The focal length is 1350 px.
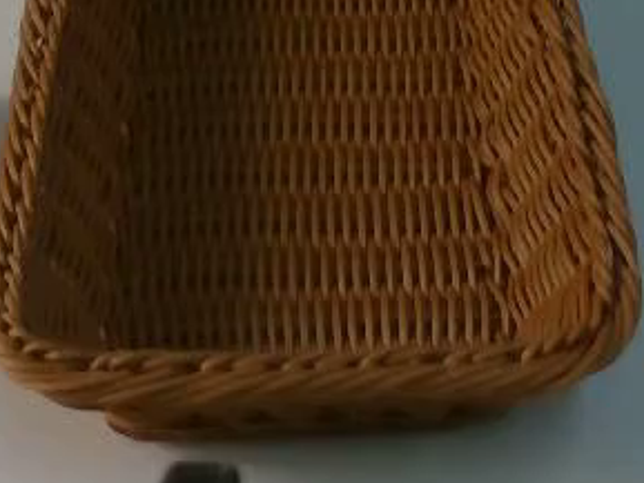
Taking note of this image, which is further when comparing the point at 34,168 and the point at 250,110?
the point at 250,110

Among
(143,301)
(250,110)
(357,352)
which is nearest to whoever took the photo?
(357,352)

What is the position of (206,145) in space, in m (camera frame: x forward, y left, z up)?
(0.518, 0.044, 0.037)

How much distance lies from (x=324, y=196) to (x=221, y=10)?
0.12 metres

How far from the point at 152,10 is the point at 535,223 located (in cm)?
20.1

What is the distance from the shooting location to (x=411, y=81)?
542 millimetres

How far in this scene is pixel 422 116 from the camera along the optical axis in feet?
1.73

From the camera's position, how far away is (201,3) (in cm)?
57.1

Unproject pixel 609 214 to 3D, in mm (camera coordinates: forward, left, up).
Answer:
(425, -89, 8)

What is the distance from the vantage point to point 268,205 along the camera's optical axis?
19.63 inches

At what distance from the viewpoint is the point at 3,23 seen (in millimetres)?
571

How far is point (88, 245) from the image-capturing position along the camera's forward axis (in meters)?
0.46

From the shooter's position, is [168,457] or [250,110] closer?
[168,457]

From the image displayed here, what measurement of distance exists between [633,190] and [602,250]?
4.20 inches

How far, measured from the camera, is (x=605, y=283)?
406mm

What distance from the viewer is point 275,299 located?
1.549 feet

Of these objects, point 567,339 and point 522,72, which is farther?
point 522,72

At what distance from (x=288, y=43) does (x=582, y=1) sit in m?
0.13

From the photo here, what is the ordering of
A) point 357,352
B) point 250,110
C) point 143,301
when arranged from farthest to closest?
point 250,110, point 143,301, point 357,352

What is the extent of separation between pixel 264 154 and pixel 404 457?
136 mm

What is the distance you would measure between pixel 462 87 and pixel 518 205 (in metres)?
0.08

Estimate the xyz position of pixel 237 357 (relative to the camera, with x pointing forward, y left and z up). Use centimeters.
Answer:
(39.2, 2.4, -3.3)

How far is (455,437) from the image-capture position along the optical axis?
44.4 centimetres
